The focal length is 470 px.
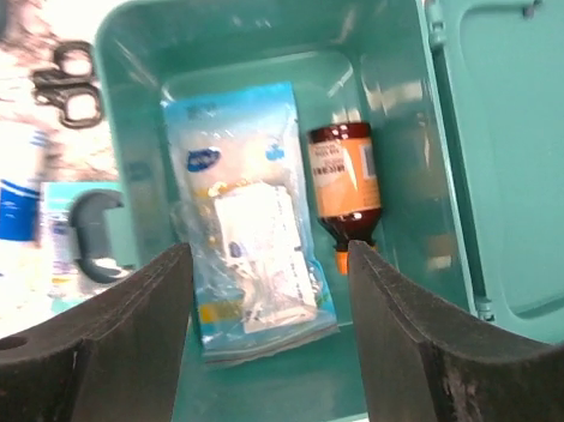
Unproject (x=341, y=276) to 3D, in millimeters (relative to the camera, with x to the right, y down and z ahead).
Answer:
(43, 47, 341)

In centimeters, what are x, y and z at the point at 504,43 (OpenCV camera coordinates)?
(12.8, -9.7, 26.4)

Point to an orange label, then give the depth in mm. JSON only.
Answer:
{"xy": [342, 187], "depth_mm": 303}

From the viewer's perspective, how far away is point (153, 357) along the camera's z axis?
0.341 feet

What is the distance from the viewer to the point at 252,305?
1.060ft

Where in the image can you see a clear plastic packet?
[261, 247]

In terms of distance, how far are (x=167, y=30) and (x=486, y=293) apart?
215mm

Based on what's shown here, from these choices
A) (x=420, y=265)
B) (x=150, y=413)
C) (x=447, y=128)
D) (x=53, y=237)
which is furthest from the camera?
(x=53, y=237)

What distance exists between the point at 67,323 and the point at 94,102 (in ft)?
0.93

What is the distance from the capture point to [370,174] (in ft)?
1.00

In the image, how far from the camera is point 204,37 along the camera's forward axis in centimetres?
27.4

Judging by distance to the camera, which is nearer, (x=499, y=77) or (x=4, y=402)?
(x=4, y=402)

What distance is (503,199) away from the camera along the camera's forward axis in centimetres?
27.3

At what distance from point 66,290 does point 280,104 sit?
0.625ft

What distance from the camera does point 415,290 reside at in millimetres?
100

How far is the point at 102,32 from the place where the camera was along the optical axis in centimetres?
21.3

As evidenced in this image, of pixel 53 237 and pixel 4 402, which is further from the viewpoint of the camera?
pixel 53 237

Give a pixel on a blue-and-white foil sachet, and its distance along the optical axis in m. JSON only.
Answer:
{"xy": [231, 169], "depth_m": 0.326}

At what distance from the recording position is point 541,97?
27.8 centimetres

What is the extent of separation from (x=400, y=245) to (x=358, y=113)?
0.10 m
